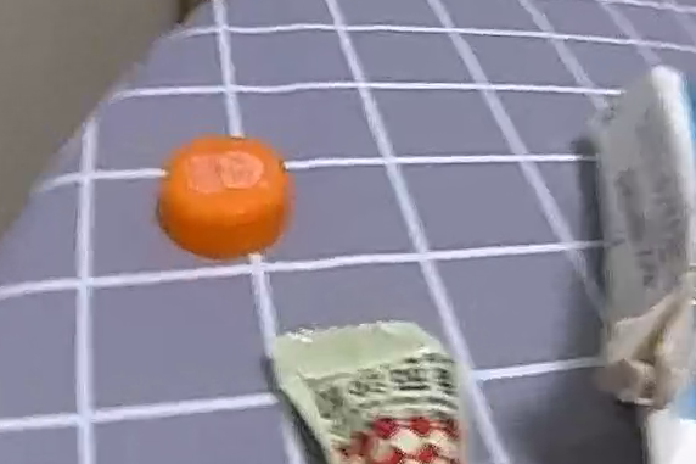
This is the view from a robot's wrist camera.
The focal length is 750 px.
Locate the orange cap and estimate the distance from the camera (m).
(224, 195), 0.160 m
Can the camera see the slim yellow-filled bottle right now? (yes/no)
no
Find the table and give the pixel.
(492, 28)
